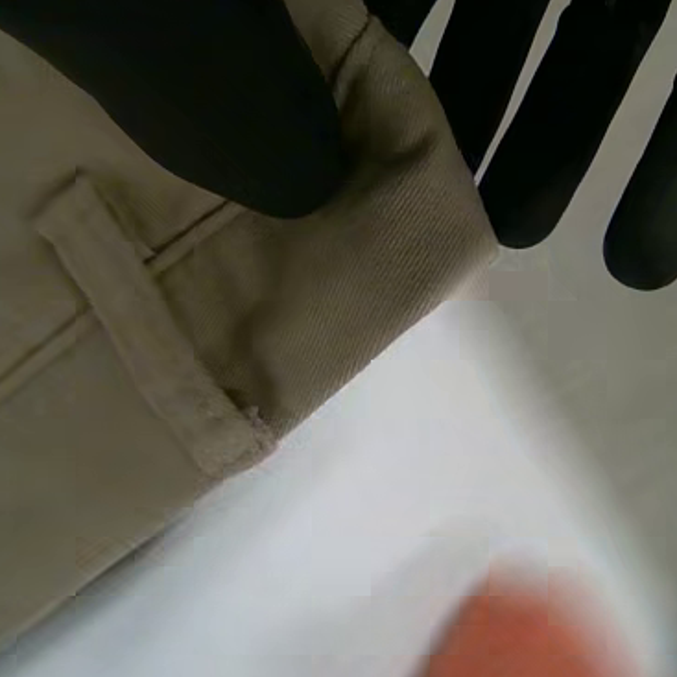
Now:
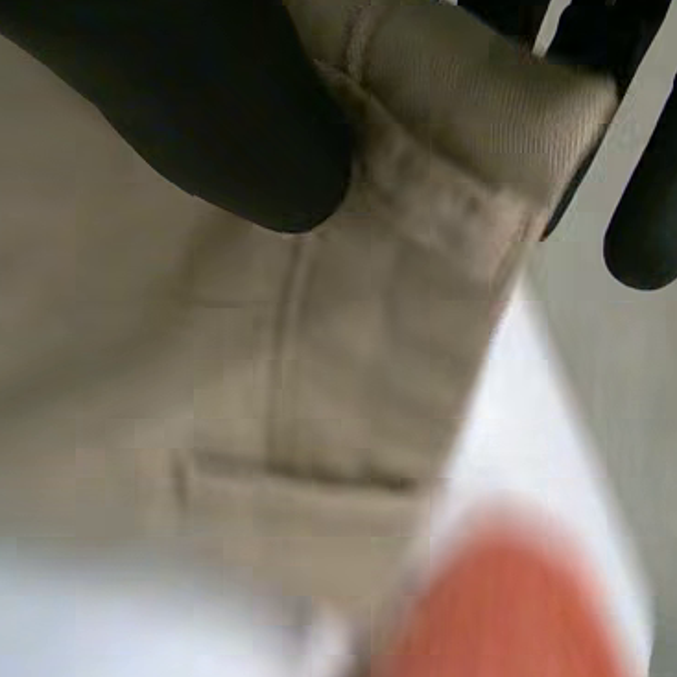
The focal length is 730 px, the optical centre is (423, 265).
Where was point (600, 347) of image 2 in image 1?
[545, 428]
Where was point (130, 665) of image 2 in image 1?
out of view
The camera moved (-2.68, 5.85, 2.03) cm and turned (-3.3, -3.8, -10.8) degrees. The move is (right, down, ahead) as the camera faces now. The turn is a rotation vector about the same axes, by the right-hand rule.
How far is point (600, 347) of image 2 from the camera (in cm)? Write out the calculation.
Same point in image 1: (545, 428)
Lens distortion: small
Corrected for the turn = (545, 428) rotated by (3.3, 3.8, 10.8) degrees = (564, 411)
Shift in y = 411 - 347 = 64 px
Pixels from centre = 411 - 265 = 146 px
Depth = (focal length · move down - pixels from centre · move ahead) / shift = (730 · 5.85 - 146 · 2.03) / 64 = (4270.5 - 296.38) / 64 = 3974.12 / 64 = 62.1 cm
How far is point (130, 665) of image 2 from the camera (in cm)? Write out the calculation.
Same point in image 1: out of view, so can't triangulate
Depth by eye ≈ 20.5 cm
